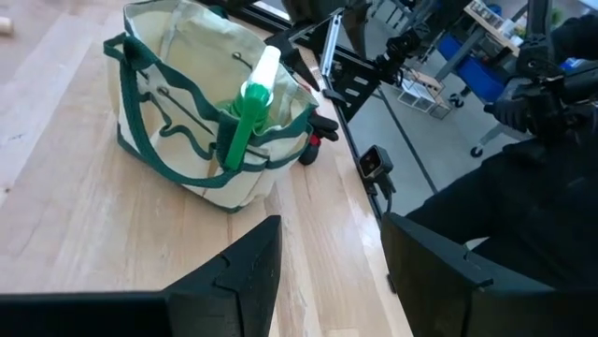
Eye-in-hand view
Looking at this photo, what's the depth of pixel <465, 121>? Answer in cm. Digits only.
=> 424.8
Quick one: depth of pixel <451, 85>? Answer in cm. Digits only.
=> 418.5
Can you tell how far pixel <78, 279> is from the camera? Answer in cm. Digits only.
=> 23.6
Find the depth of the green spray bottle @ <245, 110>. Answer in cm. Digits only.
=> 19.7
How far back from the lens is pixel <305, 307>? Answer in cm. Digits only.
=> 31.1
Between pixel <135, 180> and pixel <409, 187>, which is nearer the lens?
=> pixel <135, 180>
